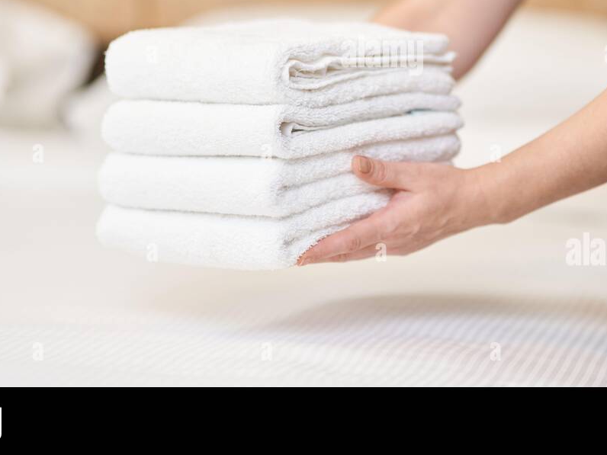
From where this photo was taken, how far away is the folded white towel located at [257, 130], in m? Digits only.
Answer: 1.31
